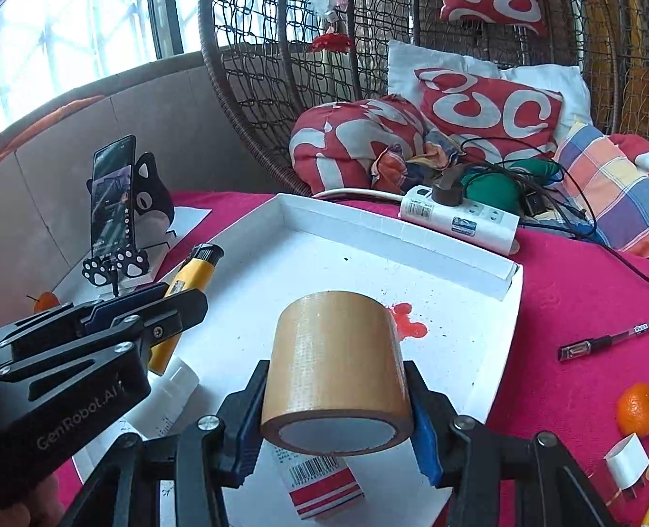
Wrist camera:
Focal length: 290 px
Is the gap between the camera and the white power strip at (x=457, y=216) smaller than 4 in?
Answer: No.
How far from the camera would you say the pink-covered counter at (x=576, y=292) is? Measure in inches.
Answer: ~7.8 in.
Could you figure out which of the spot at (x=439, y=390) and the small red-and-white box at (x=323, y=489) is farther away?
Answer: The spot at (x=439, y=390).
Is the spot at (x=242, y=223) or is the spot at (x=481, y=442) the farther one from the camera?
Answer: The spot at (x=242, y=223).
